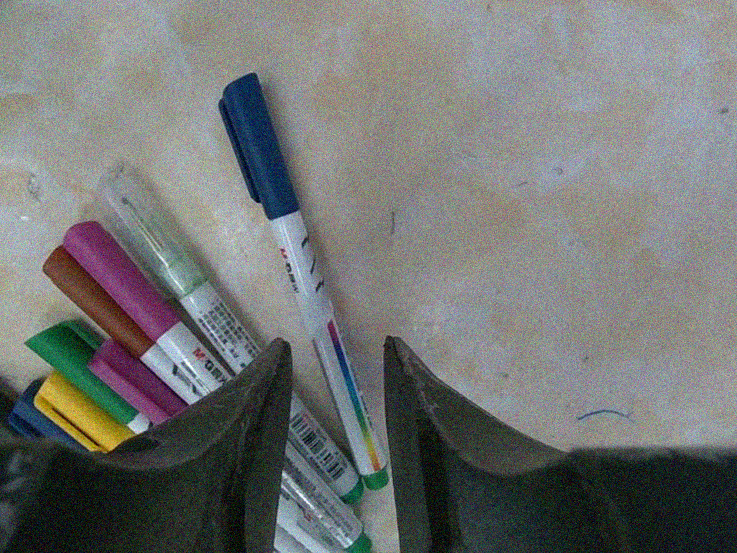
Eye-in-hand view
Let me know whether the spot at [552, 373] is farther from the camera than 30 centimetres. no
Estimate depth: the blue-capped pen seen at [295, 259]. 15.6 centimetres
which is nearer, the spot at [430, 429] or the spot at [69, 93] the spot at [430, 429]
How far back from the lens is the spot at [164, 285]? 15.8 centimetres
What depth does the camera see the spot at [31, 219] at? 15.6 centimetres
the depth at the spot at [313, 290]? 15.9 centimetres
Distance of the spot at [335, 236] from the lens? 16.3 centimetres
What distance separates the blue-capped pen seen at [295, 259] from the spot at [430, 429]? 8.6 centimetres
